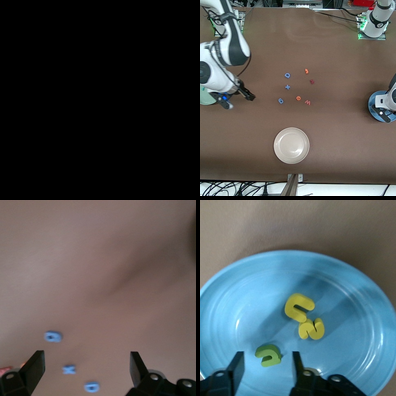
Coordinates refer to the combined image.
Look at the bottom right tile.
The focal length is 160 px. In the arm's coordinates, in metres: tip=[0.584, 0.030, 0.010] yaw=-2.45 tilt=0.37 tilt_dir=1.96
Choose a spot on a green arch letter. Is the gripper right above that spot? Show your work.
Green arch letter: pixel (268, 355)
Going straight down, the gripper lands at: (268, 357)
Error right in the picture ≈ -0.001 m
Error up in the picture ≈ -0.002 m
Picture right, in the arm's axes = (cos(yaw), sin(yaw)) = (cos(-2.45), sin(-2.45)) = (-0.770, -0.638)
Picture up, in the arm's axes = (-sin(yaw), cos(yaw)) = (0.638, -0.770)
Move = error right × picture right + error up × picture up = -0.001 × (-0.770, -0.638) + (-0.002) × (0.638, -0.770) = (-0.001, 0.002) m
Goal = tip + move = (0.584, 0.030) + (-0.001, 0.002) = (0.583, 0.032) m
Distance to move = √((-0.001)² + 0.002²) = 0.002 m
Lined up (within 0.02 m)? 0.002 < 0.02, so yes
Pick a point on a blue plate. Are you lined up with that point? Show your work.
Blue plate: pixel (219, 310)
Going straight down, the gripper lands at: (268, 357)
Error right in the picture ≈ -0.046 m
Error up in the picture ≈ 0.052 m
Picture right, in the arm's axes = (cos(yaw), sin(yaw)) = (cos(-2.45), sin(-2.45)) = (-0.770, -0.638)
Picture up, in the arm's axes = (-sin(yaw), cos(yaw)) = (0.638, -0.770)
Move = error right × picture right + error up × picture up = -0.046 × (-0.770, -0.638) + 0.052 × (0.638, -0.770) = (0.069, -0.011) m
Goal = tip + move = (0.584, 0.030) + (0.069, -0.011) = (0.653, 0.019) m
Distance to move = √(0.069² + (-0.011)²) = 0.070 m
Lined up (within 0.02 m)? 0.070 ≥ 0.02, so no
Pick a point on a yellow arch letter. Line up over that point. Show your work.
Yellow arch letter: pixel (291, 307)
Going straight down, the gripper lands at: (268, 357)
Error right in the picture ≈ 0.023 m
Error up in the picture ≈ 0.060 m
Picture right, in the arm's axes = (cos(yaw), sin(yaw)) = (cos(-2.45), sin(-2.45)) = (-0.770, -0.638)
Picture up, in the arm's axes = (-sin(yaw), cos(yaw)) = (0.638, -0.770)
Move = error right × picture right + error up × picture up = 0.023 × (-0.770, -0.638) + 0.060 × (0.638, -0.770) = (0.021, -0.061) m
Goal = tip + move = (0.584, 0.030) + (0.021, -0.061) = (0.605, -0.031) m
Distance to move = √(0.021² + (-0.061)²) = 0.065 m
Lined up before the move (within 0.02 m)? 0.065 ≥ 0.02, so no
